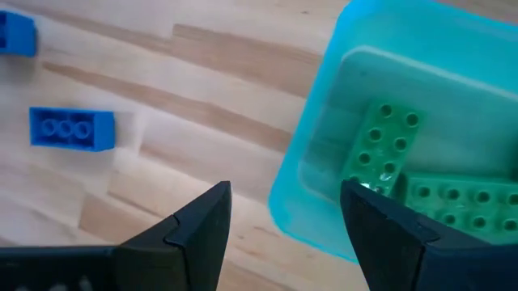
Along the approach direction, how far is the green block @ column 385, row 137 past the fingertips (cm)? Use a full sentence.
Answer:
The along-axis distance from the fingertips to the green block @ column 385, row 137 works out to 6.1 cm.
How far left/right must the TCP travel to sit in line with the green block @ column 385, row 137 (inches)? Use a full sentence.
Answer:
The left/right displacement of the green block @ column 385, row 137 relative to the tool tip is 2.6 in right.
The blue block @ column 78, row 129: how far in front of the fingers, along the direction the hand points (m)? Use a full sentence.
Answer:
For the fingertips to be even with the blue block @ column 78, row 129, the arm must advance 0.105 m.
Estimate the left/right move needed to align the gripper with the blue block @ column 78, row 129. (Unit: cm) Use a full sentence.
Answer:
The arm's lateral step to align the jaws with the blue block @ column 78, row 129 is 16.1 cm left.
